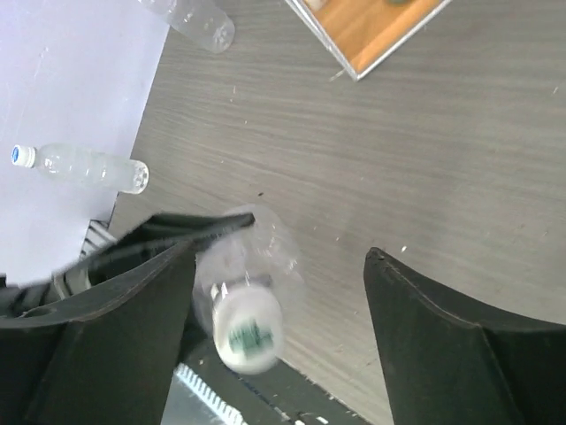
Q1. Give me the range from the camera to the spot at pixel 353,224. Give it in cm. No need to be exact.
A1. about 41 cm

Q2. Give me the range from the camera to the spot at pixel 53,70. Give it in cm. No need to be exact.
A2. about 61 cm

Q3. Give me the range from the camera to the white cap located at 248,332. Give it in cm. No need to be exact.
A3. about 15 cm

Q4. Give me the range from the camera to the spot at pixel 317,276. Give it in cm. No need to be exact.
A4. about 43 cm

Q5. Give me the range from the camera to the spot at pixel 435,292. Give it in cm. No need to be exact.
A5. about 9 cm

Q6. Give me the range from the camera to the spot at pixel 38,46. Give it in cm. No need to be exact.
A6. about 59 cm

